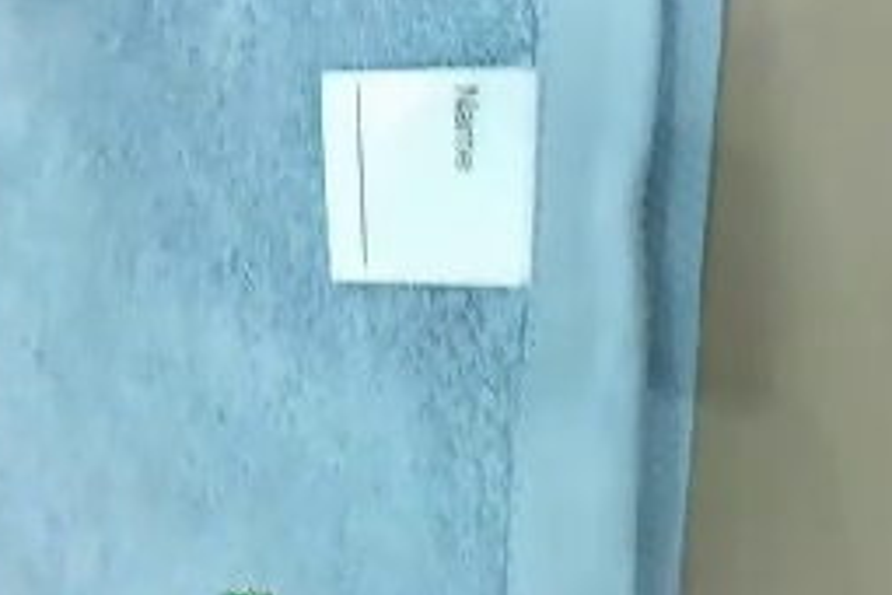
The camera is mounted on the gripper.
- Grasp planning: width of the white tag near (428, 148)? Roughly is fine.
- roughly 3 cm
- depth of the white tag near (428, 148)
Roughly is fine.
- Close to 19 cm.
